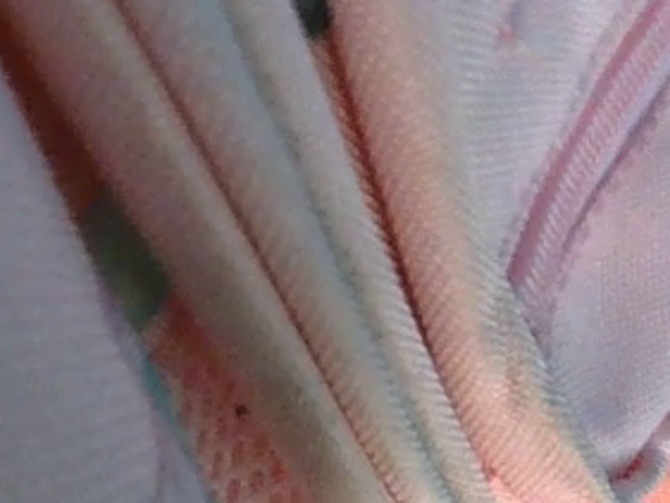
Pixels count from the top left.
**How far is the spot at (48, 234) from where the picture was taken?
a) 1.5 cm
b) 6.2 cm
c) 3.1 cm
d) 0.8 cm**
b) 6.2 cm

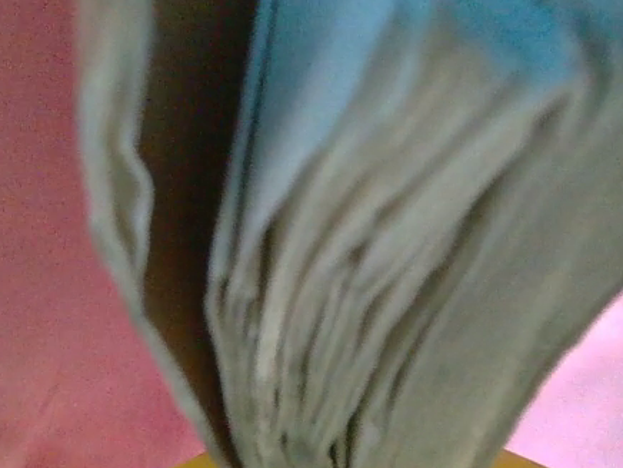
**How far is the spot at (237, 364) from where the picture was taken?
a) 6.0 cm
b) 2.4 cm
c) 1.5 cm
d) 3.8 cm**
a) 6.0 cm

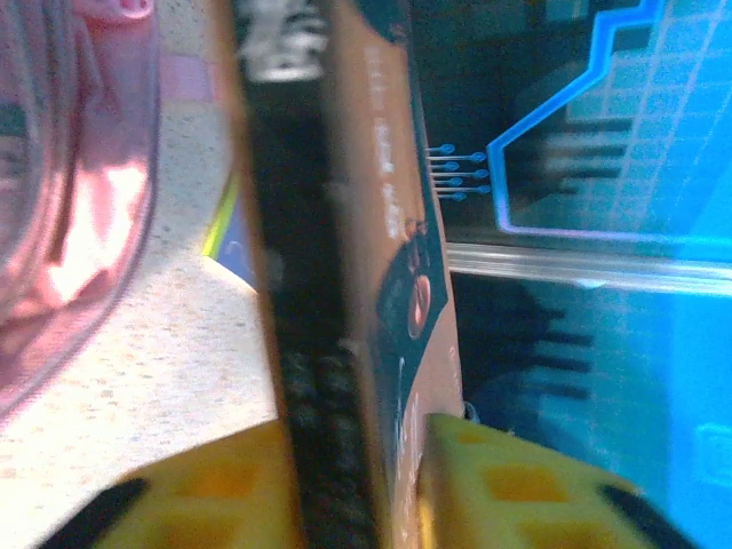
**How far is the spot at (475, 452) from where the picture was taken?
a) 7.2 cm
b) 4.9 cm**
a) 7.2 cm

